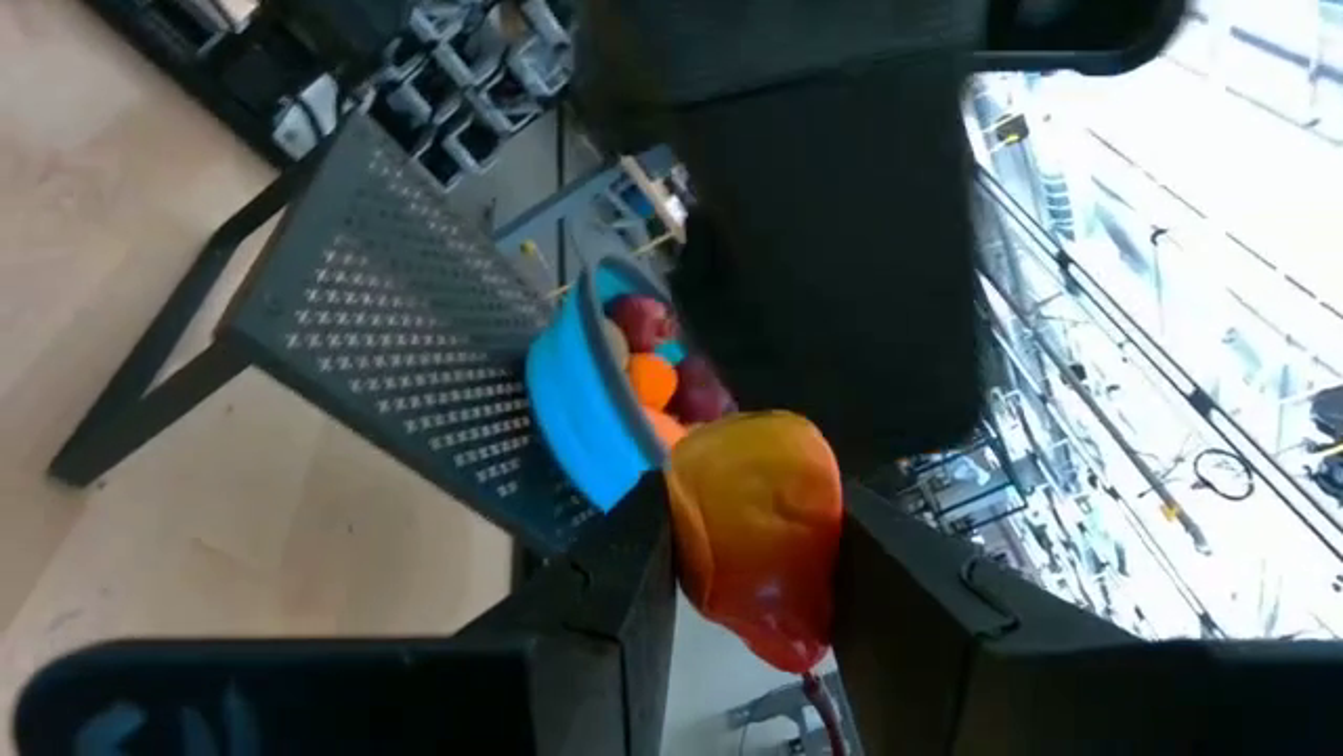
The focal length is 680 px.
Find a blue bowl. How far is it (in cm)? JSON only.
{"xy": [594, 427], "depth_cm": 37.8}
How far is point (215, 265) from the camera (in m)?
0.423
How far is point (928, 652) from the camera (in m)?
0.065
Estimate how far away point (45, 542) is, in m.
0.286
